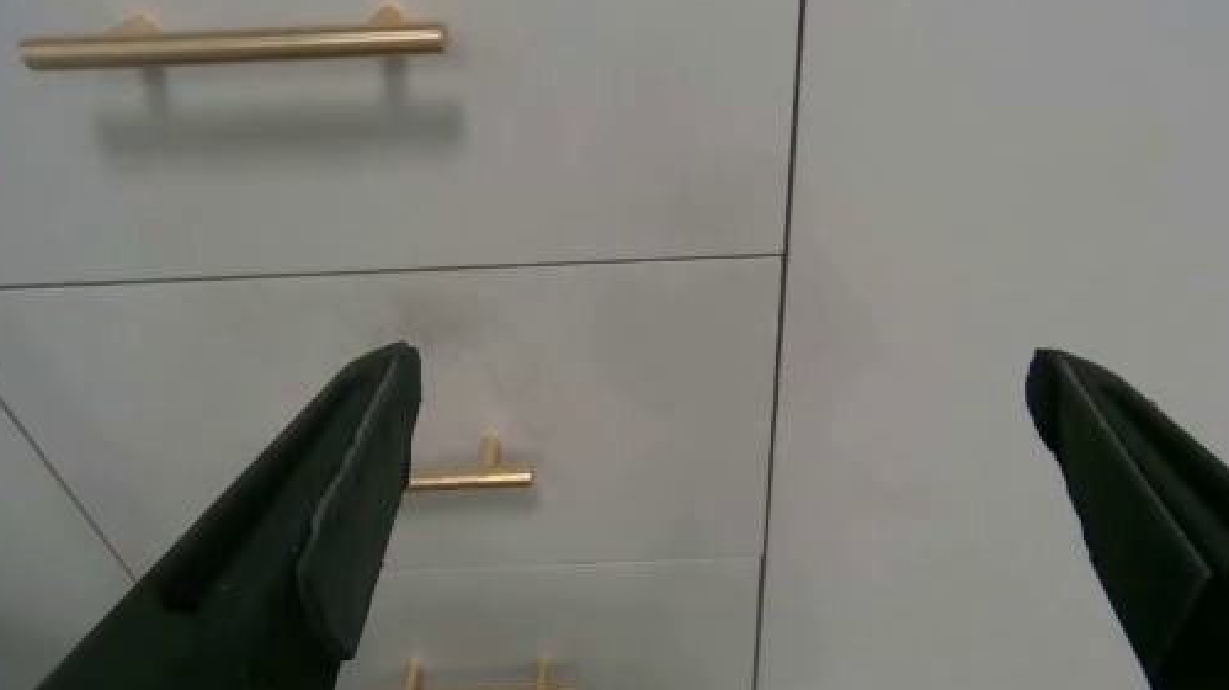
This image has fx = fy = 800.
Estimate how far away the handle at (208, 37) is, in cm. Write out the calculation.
Physical span ≈ 15.0 cm
Edge pixels: (20, 46), (443, 28)
Apparent span = √((443 - 20)² + (46 - 28)²) = 423 px
Distance = focal length · physical span / apparent span = 800 · 15.0 / 423 = 28.4 cm
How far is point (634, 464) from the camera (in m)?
0.474
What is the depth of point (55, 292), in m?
0.369
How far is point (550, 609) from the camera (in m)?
0.556
